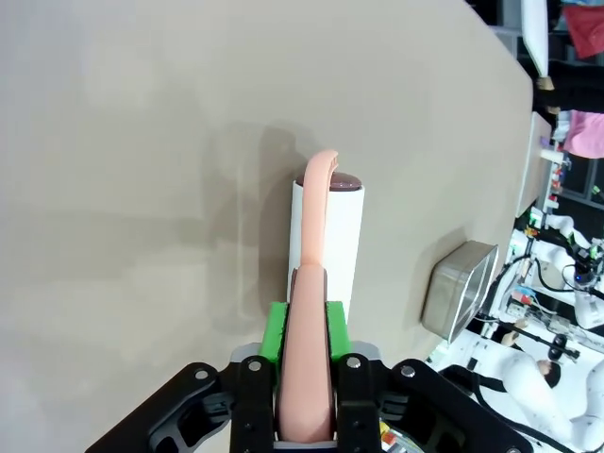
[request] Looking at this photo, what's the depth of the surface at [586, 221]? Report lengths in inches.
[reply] 119.9 inches
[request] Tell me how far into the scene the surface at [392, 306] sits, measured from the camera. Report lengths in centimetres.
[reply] 39.2 centimetres
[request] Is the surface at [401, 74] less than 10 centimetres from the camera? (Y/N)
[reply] N
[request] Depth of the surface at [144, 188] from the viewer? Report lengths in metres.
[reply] 0.151 metres
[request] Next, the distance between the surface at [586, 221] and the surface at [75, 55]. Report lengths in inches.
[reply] 178.7 inches
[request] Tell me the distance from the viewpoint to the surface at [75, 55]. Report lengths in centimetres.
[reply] 10.7 centimetres
